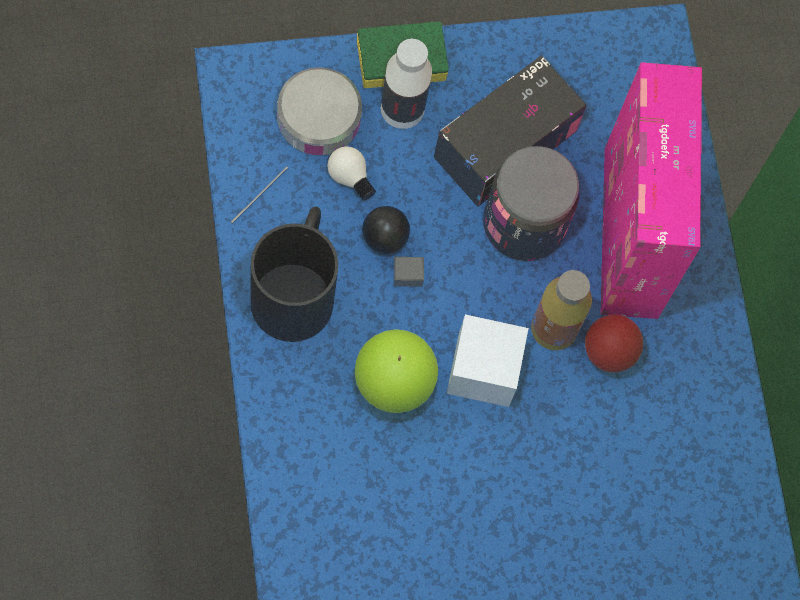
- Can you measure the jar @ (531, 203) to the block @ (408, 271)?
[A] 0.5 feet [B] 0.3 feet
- [A]
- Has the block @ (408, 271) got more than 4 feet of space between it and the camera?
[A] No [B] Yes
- [B]
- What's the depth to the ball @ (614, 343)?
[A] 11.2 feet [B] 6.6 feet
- [B]
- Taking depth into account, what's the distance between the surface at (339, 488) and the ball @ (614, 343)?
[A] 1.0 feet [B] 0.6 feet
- [A]
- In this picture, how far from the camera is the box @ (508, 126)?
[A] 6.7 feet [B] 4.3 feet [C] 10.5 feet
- [A]
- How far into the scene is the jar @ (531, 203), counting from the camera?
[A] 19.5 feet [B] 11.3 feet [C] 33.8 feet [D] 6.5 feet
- [D]
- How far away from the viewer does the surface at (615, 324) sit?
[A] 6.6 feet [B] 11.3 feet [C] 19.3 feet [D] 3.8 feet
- [A]
